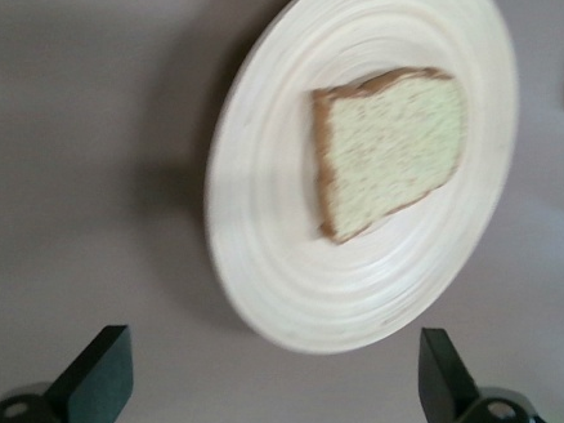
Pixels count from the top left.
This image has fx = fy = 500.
- Determine whether a 10 inches forward translation of the gripper leaves the fingertips short of the point level with the plate seen at column 386, row 12.
- No.
- Hey, the gripper's getting a bit close to the plate seen at column 386, row 12 — which way should it scoot sideways to back off?
- Left.
- Along the image's horizontal axis, which side of the bread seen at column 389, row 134 do the jaws fall on?
- Left.
- Does a forward move of 4 inches leave the gripper's fingertips short of the bread?
- Yes.
- To narrow the gap to the bread, which vertical direction should the gripper move in the picture?
- Up.
- The plate seen at column 386, row 12 remains still. In the picture, must the bread travel down or up to get to it?
- Up.
